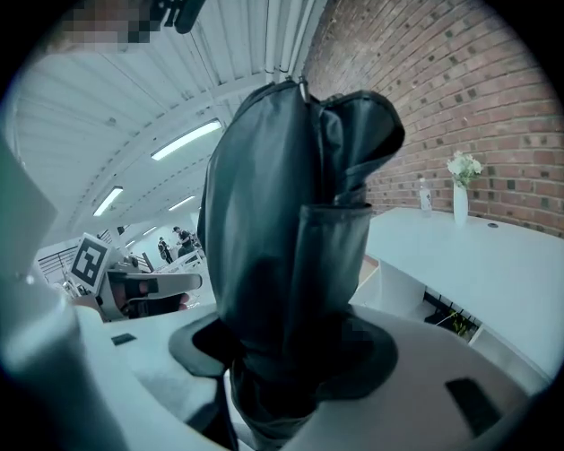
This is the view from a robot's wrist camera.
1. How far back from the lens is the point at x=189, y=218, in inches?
164.8 in
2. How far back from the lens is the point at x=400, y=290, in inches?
20.2 in
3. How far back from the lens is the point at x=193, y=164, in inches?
117.1 in
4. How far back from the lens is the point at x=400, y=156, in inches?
27.4 in
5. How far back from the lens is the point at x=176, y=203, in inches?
156.8 in
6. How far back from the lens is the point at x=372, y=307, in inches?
24.6 in
